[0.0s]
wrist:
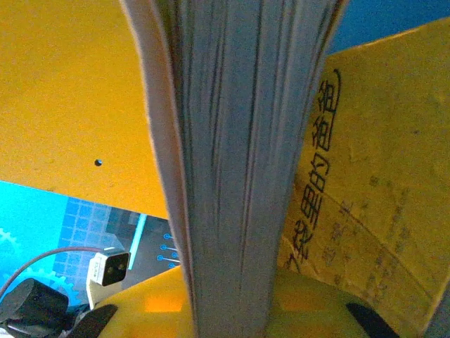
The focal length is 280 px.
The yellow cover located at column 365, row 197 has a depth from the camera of 0.09 m.
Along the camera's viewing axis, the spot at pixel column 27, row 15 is 0.20 m out.
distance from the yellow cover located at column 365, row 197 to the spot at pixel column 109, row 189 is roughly 0.22 m
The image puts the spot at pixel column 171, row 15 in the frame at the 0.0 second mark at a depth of 0.04 m.
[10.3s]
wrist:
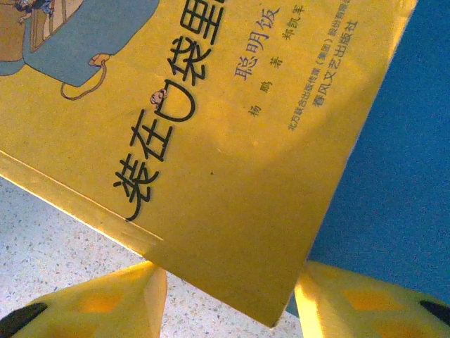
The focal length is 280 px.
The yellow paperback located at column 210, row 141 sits 0.09 m from the camera.
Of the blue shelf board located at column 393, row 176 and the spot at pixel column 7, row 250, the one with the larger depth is the spot at pixel column 7, row 250.
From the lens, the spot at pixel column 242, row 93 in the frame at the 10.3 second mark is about 0.08 m away.
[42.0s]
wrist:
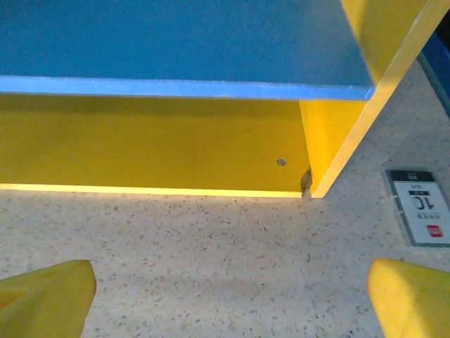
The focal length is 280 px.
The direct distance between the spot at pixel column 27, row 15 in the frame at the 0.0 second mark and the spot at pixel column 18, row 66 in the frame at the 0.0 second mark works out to 0.04 m.
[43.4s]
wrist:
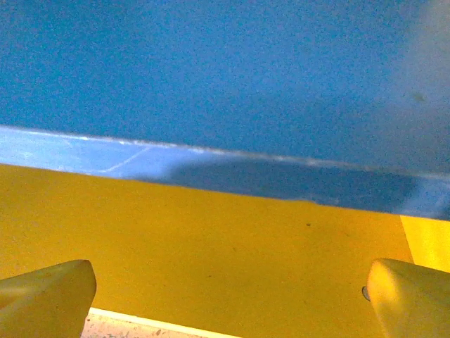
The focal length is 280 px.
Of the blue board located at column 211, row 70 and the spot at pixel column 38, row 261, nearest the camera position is the blue board located at column 211, row 70.
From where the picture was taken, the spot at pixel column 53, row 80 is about 0.07 m away.
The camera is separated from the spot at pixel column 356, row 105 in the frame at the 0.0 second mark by 0.10 m.
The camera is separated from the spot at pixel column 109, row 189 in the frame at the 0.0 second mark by 0.24 m.
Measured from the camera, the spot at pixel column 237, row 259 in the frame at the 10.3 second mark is 0.08 m away.
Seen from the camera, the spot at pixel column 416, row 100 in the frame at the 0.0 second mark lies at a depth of 0.08 m.
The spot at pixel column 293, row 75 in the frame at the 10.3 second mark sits 0.07 m from the camera.
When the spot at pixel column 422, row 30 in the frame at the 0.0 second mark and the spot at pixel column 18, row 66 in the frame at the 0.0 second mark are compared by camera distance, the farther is the spot at pixel column 18, row 66 in the frame at the 0.0 second mark.
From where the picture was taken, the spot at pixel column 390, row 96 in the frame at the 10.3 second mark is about 0.11 m away.
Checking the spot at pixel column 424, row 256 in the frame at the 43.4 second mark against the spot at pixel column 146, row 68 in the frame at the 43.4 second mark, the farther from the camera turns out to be the spot at pixel column 424, row 256 in the frame at the 43.4 second mark.
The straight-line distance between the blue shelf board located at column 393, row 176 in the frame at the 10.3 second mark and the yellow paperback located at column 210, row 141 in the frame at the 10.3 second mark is 0.07 m.
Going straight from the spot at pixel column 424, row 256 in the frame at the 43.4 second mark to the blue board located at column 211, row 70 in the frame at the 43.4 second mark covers 0.17 m.
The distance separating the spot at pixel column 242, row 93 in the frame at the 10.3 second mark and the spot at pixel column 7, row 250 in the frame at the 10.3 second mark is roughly 0.32 m.
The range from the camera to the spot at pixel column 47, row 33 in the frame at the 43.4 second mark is 0.09 m.
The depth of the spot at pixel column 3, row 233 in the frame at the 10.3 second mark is 0.29 m.
